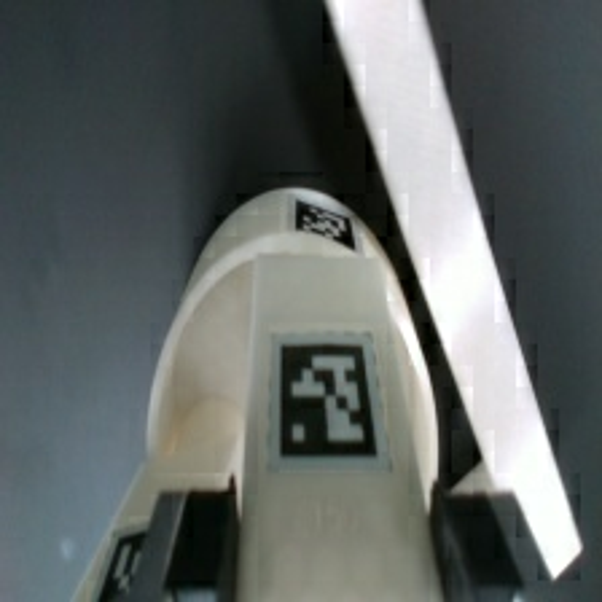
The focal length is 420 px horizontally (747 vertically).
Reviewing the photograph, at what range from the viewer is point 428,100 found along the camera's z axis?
0.400 ft

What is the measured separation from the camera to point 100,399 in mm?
175

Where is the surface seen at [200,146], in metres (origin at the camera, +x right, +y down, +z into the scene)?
(-0.038, -0.031, 0.154)

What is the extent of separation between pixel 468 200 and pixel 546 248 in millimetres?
57

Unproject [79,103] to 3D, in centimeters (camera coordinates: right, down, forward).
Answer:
(-8.0, -3.8, 15.0)

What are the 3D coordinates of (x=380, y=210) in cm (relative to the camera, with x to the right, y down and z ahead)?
(2.8, -1.8, 16.0)

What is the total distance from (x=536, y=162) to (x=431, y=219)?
5.6 cm

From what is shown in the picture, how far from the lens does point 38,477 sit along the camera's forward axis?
18.3 cm

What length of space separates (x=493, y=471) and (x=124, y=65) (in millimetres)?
153

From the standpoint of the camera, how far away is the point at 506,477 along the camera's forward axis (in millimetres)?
154

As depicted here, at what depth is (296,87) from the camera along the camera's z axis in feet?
0.492

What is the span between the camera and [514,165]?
157 millimetres

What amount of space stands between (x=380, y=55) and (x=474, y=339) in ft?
0.202

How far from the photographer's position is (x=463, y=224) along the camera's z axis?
131 millimetres

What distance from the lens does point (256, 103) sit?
151mm

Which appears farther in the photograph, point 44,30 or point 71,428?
point 71,428

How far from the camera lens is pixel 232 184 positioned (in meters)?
0.157

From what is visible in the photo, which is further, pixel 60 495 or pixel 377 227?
pixel 60 495

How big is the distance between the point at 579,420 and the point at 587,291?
0.112ft

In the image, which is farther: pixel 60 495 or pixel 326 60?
pixel 60 495

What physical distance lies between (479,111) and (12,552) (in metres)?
0.224
